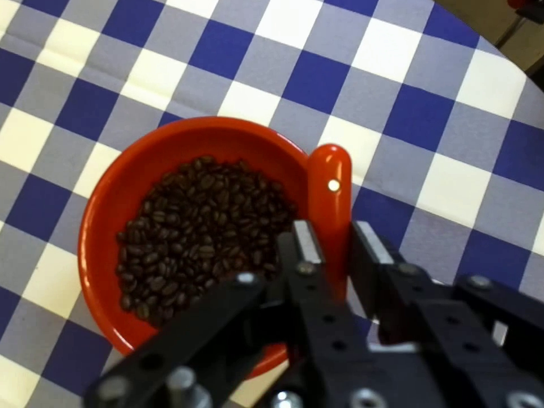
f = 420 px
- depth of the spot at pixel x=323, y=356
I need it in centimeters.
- 8.6 cm
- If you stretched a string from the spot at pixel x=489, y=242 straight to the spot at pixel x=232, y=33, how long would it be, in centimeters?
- 24.9 cm
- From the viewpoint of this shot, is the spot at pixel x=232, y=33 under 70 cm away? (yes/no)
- yes
